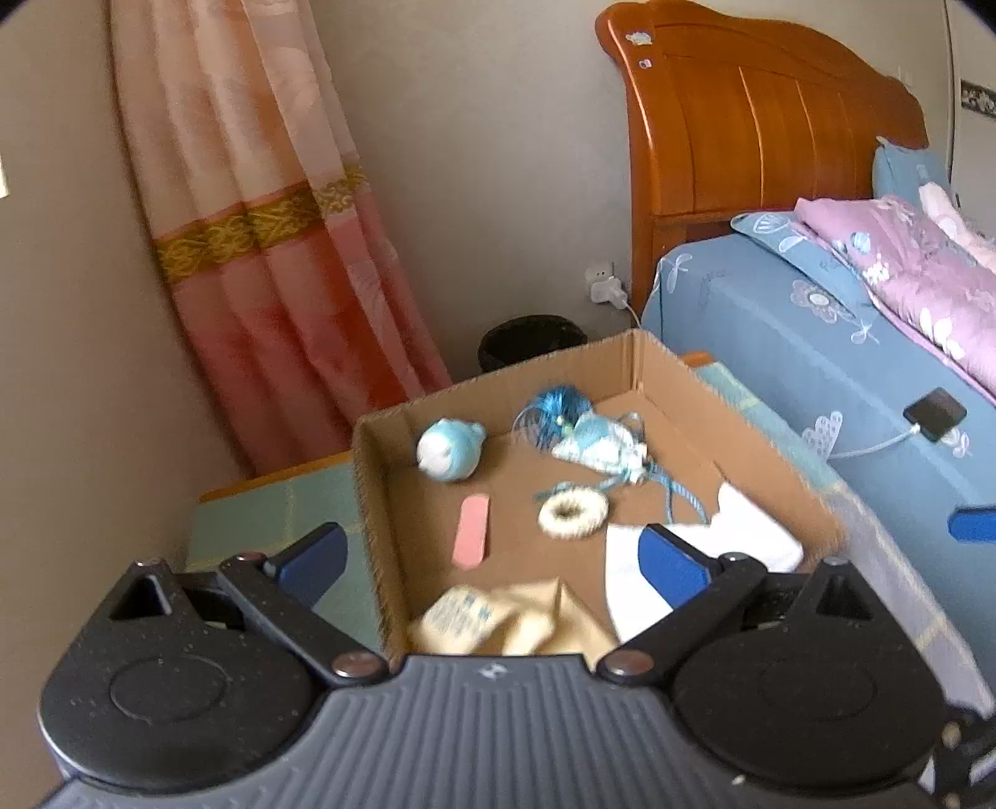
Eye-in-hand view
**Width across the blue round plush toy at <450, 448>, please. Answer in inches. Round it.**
I'd estimate 2 in.

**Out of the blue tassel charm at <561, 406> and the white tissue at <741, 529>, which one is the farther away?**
The blue tassel charm lies farther out.

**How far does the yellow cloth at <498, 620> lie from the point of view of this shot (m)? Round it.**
It's 0.23 m away.

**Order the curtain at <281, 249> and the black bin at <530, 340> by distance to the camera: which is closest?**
The nearer one is the curtain.

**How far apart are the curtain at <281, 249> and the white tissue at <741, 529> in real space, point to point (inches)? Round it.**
My estimate is 23 in.

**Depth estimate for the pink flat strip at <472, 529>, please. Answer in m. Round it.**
I'd estimate 0.32 m.

